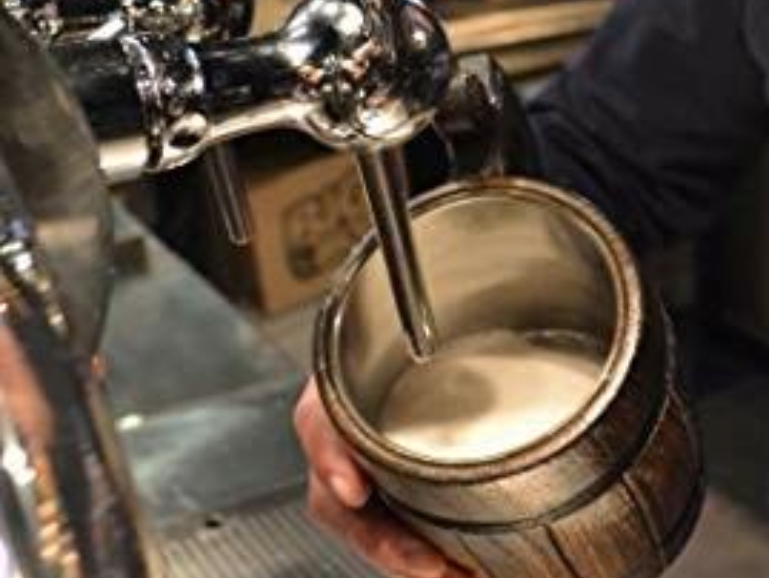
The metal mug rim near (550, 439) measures 11.0cm across.
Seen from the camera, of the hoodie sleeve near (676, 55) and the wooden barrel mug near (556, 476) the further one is the hoodie sleeve.
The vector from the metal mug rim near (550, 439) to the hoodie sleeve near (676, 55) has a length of 43.6cm.
